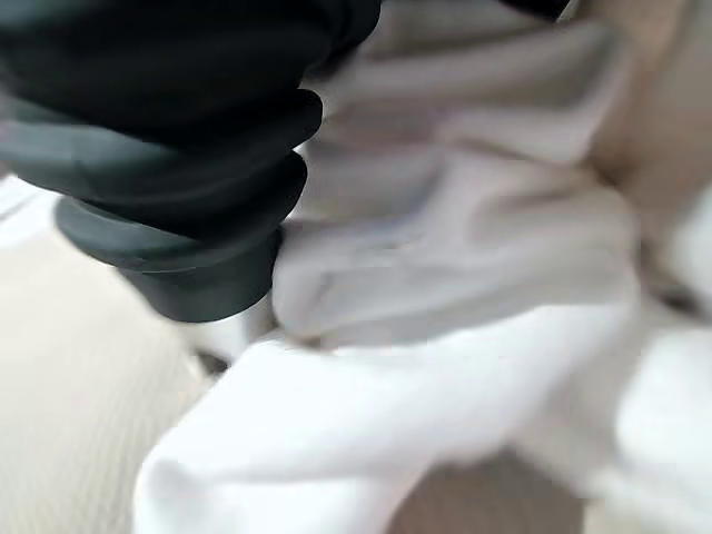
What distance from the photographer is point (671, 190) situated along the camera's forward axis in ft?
0.288

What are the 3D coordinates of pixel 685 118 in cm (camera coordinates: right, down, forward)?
(8.5, -4.1, 8.6)

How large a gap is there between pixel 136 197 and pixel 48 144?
0.040 ft

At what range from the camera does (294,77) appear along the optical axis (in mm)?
60

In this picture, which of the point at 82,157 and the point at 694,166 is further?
the point at 694,166

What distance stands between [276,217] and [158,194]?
0.019 metres

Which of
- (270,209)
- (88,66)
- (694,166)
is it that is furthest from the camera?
(694,166)

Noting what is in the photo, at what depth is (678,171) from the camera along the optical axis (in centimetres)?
8.8

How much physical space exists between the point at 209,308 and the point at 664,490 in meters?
0.103

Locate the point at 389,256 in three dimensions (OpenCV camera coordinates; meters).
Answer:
(0.010, -0.006, 0.070)

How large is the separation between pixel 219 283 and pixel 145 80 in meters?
0.033

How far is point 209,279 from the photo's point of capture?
6.3cm

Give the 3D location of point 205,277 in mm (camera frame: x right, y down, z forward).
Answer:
(-24, -1, 62)

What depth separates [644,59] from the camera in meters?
0.085

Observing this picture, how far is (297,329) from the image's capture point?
0.252ft

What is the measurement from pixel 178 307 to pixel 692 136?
126 mm

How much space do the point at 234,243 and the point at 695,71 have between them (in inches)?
4.54

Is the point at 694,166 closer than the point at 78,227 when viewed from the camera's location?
No

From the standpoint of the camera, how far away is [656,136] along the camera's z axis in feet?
0.294

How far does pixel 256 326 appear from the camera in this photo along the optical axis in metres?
0.075

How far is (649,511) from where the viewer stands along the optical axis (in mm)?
77

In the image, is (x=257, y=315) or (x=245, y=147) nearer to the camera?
(x=245, y=147)

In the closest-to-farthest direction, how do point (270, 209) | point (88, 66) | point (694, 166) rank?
point (88, 66), point (270, 209), point (694, 166)
